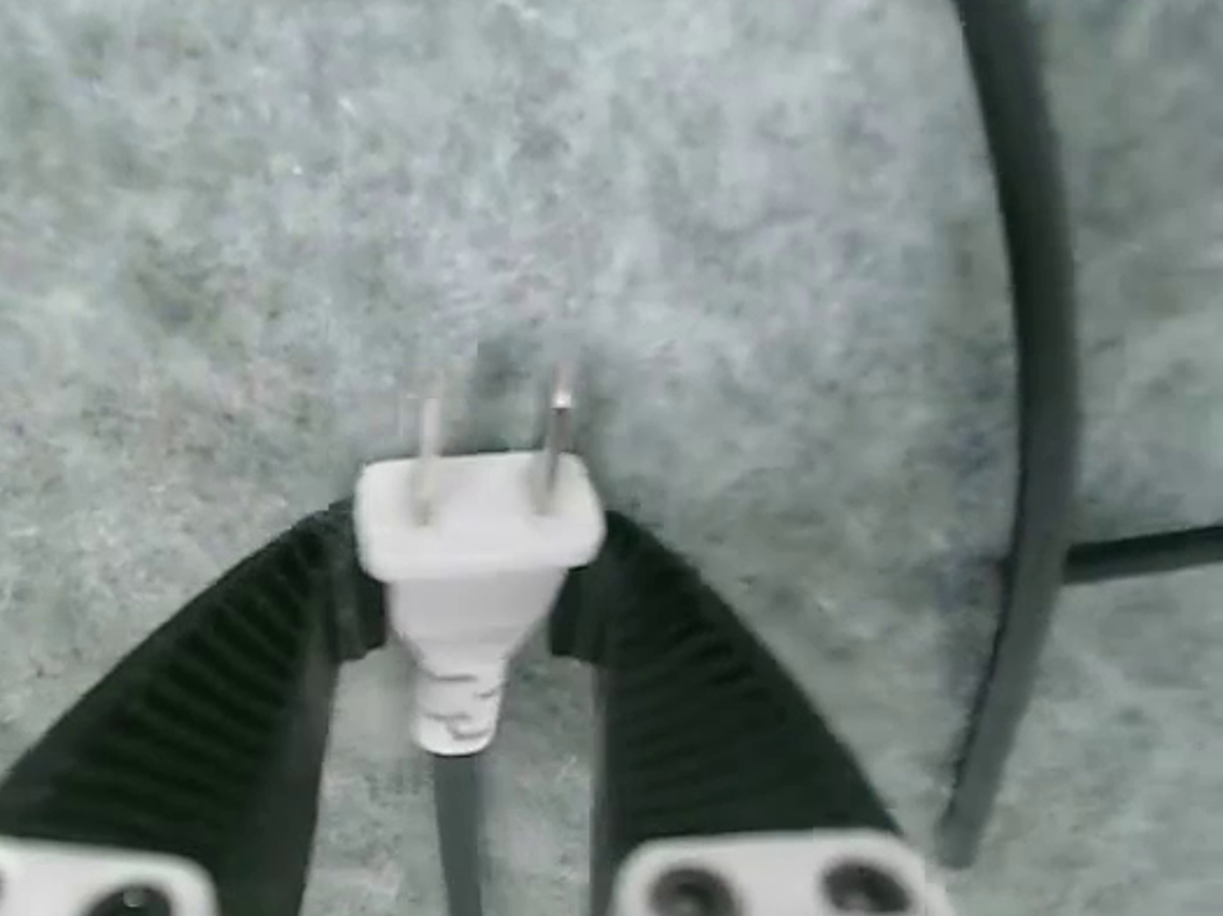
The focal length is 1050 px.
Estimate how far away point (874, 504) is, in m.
0.120
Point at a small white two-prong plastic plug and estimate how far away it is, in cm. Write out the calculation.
Location: (471, 544)
Opposite edges: (354, 520), (537, 624)
Apparent span = sqrt((537 - 354)**2 + (624 - 520)**2) = 210 px
True span ~ 2.3 cm
Depth = focal length * true span / apparent span = 1050 * 2.3 / 210 = 11.5 cm
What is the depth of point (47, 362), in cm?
11.2
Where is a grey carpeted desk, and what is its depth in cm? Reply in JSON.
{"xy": [82, 154], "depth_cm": 10.2}
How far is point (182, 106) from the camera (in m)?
0.100
